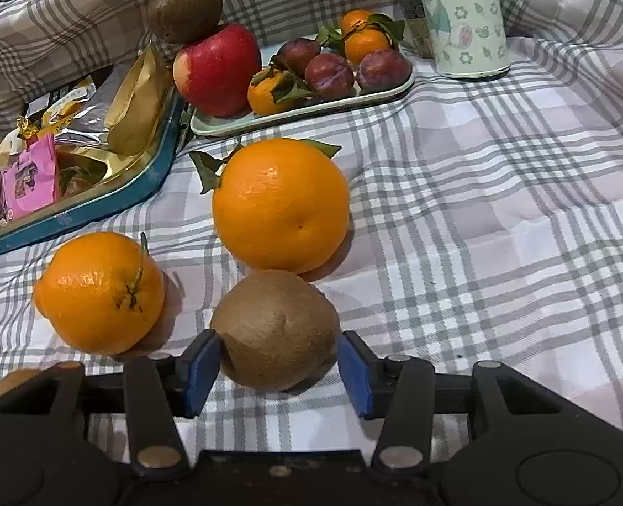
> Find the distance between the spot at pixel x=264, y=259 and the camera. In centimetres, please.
roughly 19.8 centimetres
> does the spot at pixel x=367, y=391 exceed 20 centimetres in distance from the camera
no
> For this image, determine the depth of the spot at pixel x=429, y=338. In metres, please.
roughly 0.181 metres
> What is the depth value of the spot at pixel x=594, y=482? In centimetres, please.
roughly 4.5 centimetres
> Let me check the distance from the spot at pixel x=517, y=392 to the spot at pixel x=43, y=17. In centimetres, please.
roughly 44.8 centimetres
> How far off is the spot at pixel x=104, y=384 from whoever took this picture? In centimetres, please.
roughly 8.7 centimetres
